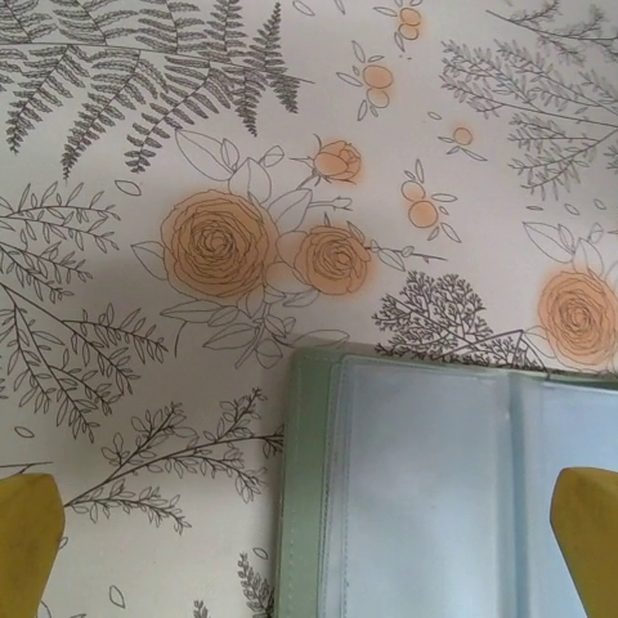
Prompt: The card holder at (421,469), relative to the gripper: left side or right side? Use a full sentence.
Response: To reach the card holder at (421,469), the hand has to go right.

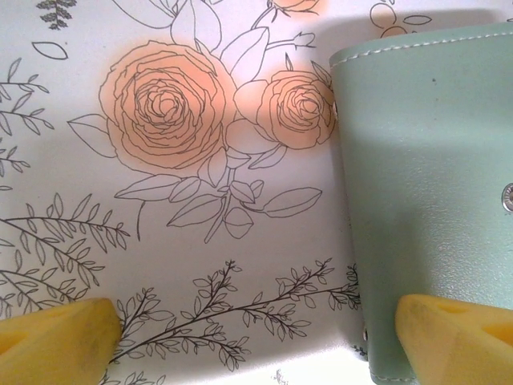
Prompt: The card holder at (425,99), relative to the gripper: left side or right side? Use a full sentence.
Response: To reach the card holder at (425,99), the hand has to go right.

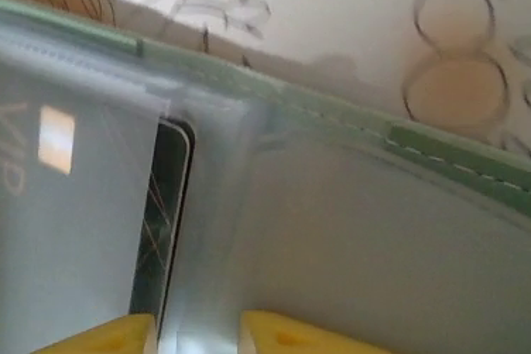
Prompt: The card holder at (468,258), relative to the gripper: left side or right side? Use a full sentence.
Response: To reach the card holder at (468,258), the hand has to go right.

